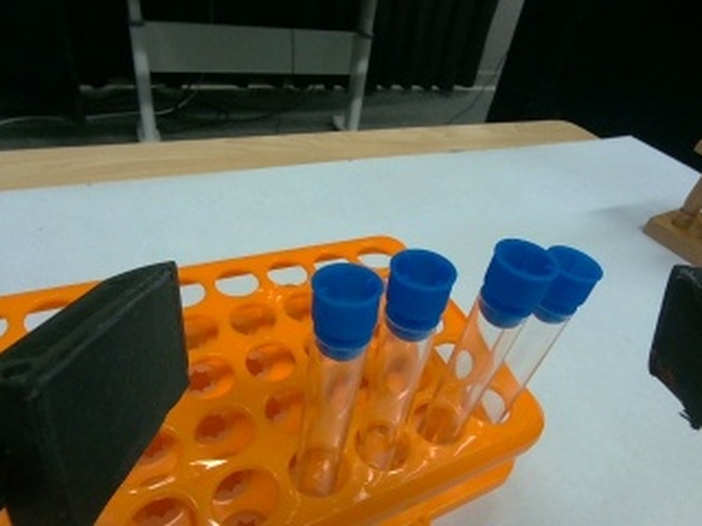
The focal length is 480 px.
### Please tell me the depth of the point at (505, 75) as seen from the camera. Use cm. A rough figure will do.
145cm.

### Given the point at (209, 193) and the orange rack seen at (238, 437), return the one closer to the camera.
The orange rack seen at (238, 437).

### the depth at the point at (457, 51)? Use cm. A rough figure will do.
236cm.

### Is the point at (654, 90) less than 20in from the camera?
No.

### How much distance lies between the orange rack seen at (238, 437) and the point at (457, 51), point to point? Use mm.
2535mm.

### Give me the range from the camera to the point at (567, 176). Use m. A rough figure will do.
0.46m.

